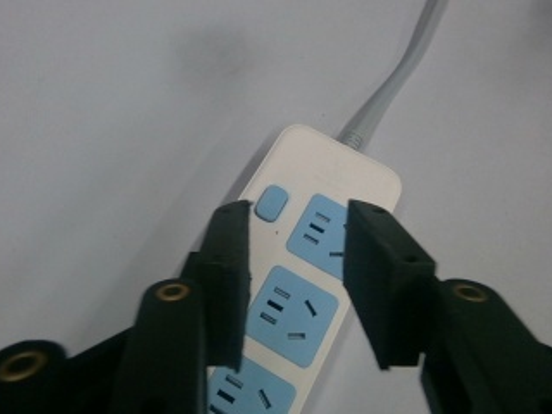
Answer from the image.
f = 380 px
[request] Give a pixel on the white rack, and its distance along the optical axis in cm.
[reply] This image doesn't seem to have a white rack in it.
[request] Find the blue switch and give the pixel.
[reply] <271, 204>
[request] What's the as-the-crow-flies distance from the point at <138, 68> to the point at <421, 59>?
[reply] approx. 19.6 centimeters
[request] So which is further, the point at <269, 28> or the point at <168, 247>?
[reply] the point at <269, 28>
